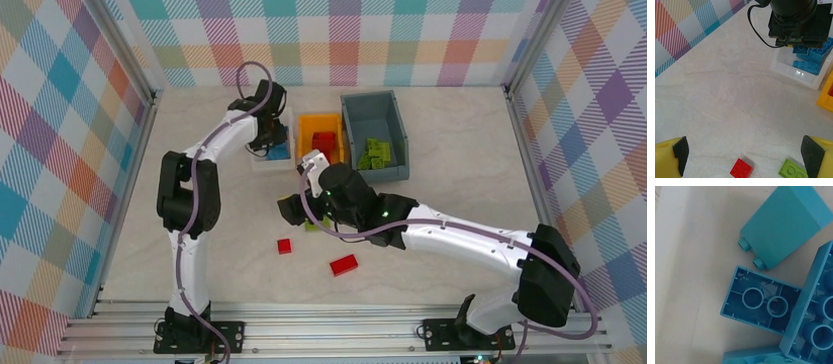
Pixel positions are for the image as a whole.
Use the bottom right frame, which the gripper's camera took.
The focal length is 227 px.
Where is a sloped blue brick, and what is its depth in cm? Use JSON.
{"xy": [785, 219], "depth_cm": 12.1}
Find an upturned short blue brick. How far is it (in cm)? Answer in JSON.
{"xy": [760, 303], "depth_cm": 13.2}
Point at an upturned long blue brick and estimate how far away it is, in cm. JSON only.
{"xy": [832, 309], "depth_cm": 12.1}
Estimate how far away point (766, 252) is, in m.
0.138
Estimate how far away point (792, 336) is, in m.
0.114
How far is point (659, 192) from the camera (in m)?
0.156
